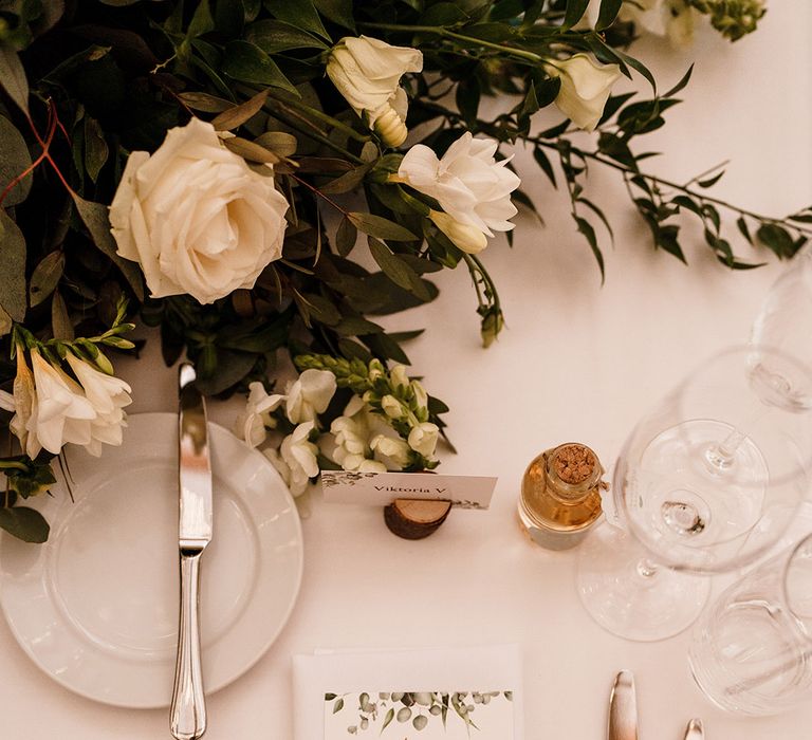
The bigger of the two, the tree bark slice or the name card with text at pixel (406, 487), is the name card with text.
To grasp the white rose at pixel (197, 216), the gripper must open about 2.9 in.
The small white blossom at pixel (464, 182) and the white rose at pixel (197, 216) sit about 4.9 in from each other.
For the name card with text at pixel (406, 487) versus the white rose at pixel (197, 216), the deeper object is the name card with text.
